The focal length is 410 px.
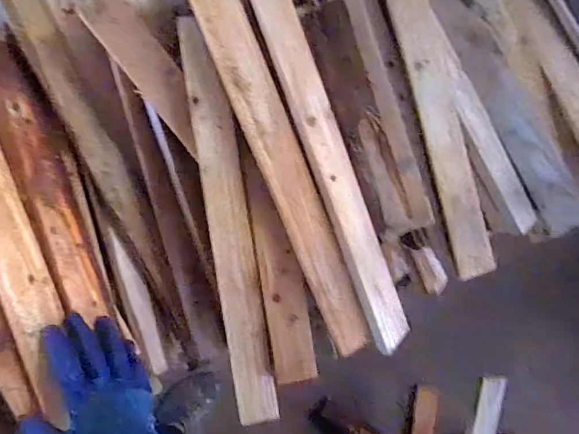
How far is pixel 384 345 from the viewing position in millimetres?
531

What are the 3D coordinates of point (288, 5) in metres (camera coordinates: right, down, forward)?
(-0.003, -0.239, 0.466)

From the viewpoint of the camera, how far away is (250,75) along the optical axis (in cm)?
45.0

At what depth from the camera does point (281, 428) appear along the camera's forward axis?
949 mm

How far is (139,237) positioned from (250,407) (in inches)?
10.43

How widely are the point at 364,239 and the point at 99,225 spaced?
347 millimetres

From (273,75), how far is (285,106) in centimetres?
3.7

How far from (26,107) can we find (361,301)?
0.47 meters

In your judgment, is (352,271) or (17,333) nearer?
(17,333)

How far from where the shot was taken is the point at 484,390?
833 mm

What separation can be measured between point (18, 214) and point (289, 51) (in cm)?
35.4

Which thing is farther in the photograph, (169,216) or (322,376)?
(322,376)

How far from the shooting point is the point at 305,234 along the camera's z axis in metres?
0.50

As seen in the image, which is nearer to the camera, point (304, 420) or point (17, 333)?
point (17, 333)

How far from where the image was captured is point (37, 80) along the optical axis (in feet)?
1.60

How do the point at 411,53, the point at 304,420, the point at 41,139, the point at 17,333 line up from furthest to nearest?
the point at 304,420
the point at 411,53
the point at 41,139
the point at 17,333

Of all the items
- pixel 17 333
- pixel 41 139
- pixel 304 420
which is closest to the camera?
pixel 17 333

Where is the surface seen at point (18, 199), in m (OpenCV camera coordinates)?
(-0.307, -0.020, 0.442)

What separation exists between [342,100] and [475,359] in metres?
0.84

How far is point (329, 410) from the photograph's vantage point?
0.98m

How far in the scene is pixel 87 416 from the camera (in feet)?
1.30

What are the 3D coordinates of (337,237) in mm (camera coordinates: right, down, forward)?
(56, 24, 503)

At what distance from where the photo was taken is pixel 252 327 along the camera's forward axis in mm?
521
